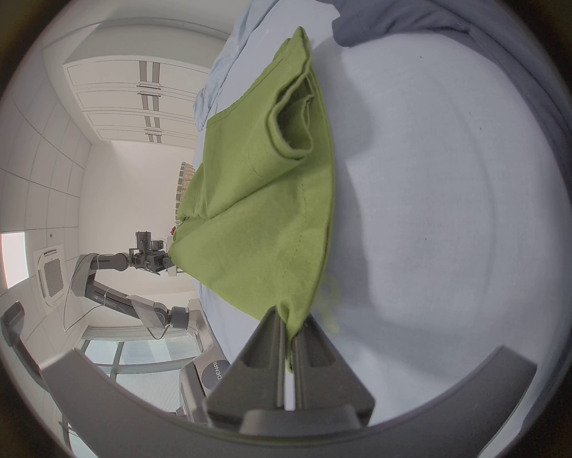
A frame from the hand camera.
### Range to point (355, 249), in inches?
About 2.5 inches.

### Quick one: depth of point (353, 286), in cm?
About 6.4 centimetres.

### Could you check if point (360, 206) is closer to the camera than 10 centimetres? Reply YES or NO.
YES.

